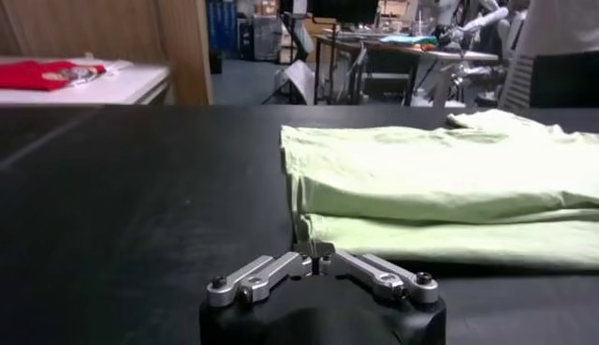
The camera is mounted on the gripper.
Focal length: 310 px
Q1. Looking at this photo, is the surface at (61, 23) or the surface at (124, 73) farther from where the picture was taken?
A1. The surface at (61, 23)

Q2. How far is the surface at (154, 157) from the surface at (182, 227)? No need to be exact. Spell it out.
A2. Seventeen centimetres

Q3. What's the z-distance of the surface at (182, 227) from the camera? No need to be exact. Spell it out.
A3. Twenty-eight centimetres

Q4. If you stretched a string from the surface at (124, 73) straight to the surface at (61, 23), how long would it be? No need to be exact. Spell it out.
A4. Fifty-five centimetres

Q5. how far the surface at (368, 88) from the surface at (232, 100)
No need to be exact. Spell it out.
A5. One hundred seventy-three centimetres

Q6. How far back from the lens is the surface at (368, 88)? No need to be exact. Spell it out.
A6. Three hundred ninety-eight centimetres

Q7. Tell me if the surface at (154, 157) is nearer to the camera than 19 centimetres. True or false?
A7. False

